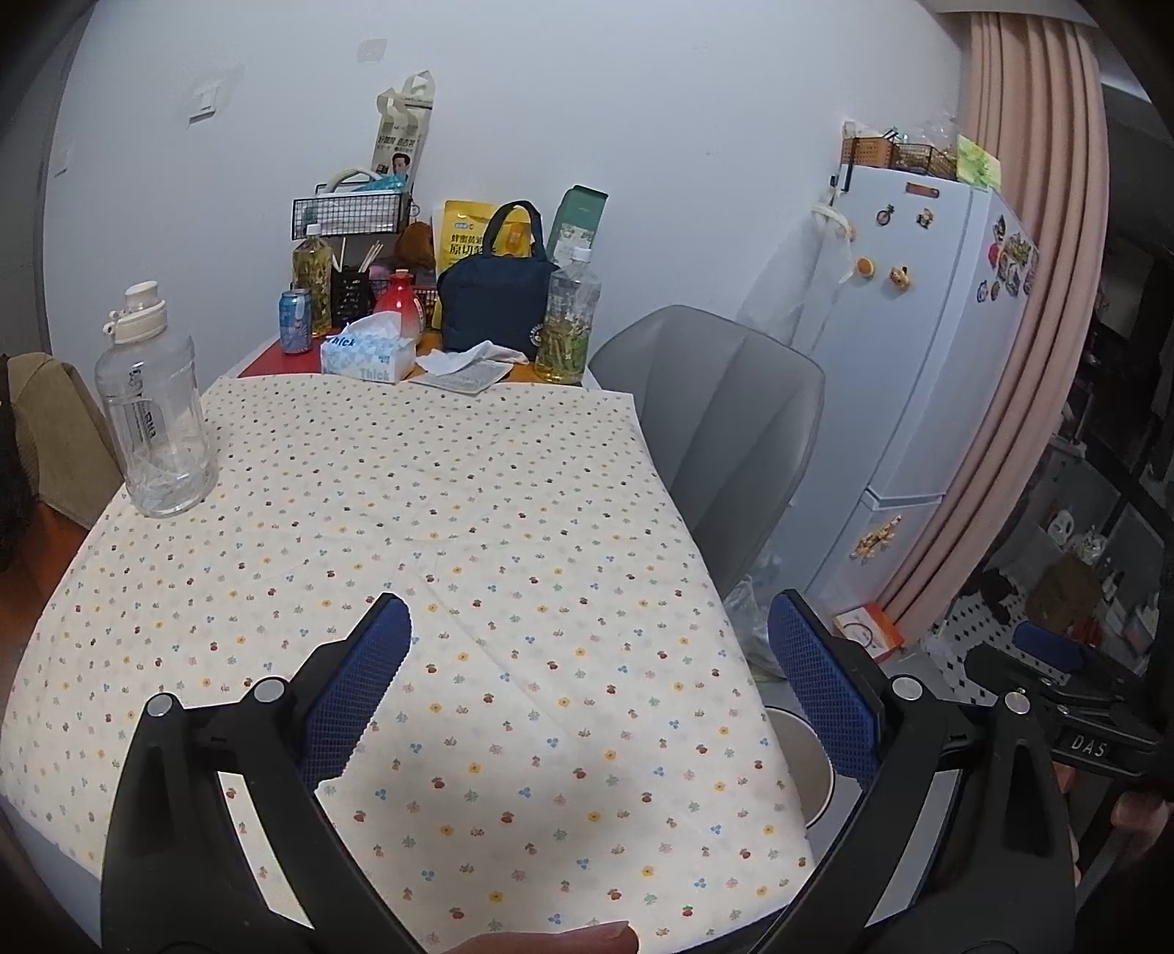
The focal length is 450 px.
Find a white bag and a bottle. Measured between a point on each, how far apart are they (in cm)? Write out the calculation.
White bag: pixel (405, 111), depth ≈ 65.9 cm
Bottle: pixel (572, 299), depth ≈ 69.0 cm
Gap in the image plane ≈ 59.0 cm
Depth gap = 69.0 - 65.9 = 3.1 cm
Distance = √(gap in the image plane² + depth gap²) = √(59.0² + 3.1²) = 59.1 cm
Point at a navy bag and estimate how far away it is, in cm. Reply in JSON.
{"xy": [491, 296], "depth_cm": 73.3}
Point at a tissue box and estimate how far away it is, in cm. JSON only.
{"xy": [381, 359], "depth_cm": 60.5}
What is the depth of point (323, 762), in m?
0.061
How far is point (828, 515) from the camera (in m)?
1.149
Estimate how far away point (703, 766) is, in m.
0.254
